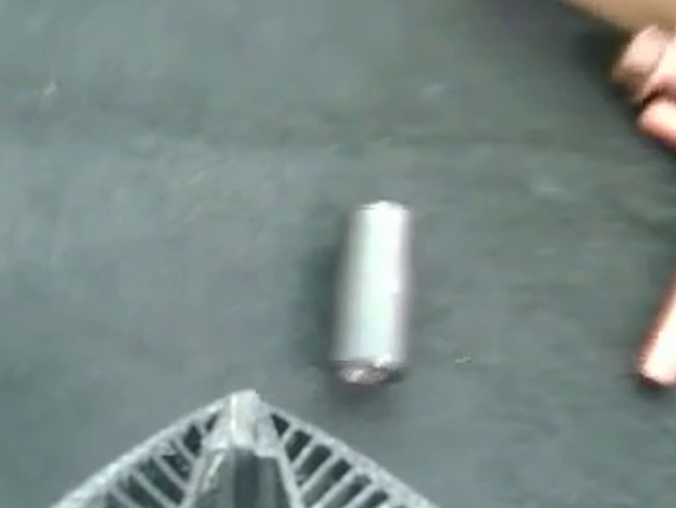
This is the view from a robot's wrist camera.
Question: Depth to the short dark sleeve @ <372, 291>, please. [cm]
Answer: 18.2 centimeters.

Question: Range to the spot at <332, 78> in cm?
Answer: 21.9 centimeters.

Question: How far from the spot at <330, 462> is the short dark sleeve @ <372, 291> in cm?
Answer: 7.0 centimeters.

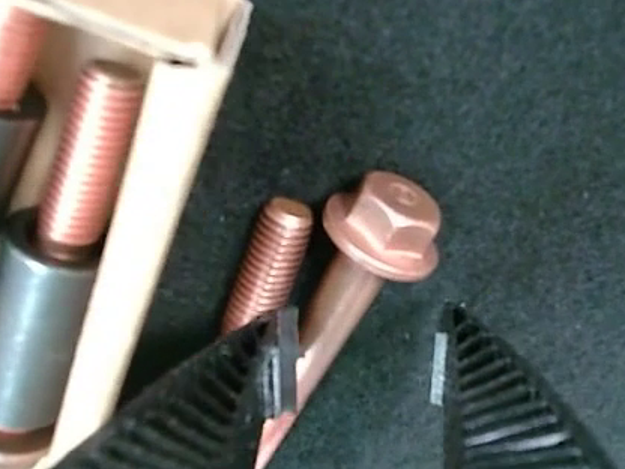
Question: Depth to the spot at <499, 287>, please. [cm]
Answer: 16.9 centimeters.

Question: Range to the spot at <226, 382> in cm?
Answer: 10.7 centimeters.

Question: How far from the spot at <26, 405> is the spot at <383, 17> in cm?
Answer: 10.6 centimeters.

